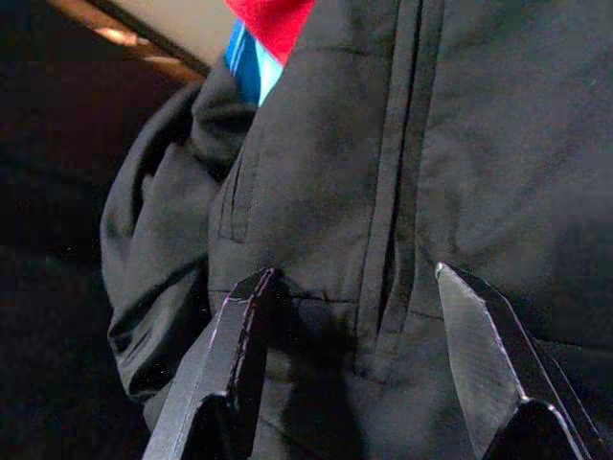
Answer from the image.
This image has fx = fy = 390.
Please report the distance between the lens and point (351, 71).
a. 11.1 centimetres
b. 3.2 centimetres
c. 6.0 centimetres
a.
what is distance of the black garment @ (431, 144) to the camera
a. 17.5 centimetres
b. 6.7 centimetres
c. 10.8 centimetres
c.
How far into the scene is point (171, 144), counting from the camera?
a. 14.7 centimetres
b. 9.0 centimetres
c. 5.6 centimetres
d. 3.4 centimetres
a.
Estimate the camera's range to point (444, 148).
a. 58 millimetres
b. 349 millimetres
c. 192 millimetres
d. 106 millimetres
d.
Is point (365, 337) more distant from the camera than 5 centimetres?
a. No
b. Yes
b.
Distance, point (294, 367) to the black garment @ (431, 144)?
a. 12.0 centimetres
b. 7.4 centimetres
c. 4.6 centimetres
b.
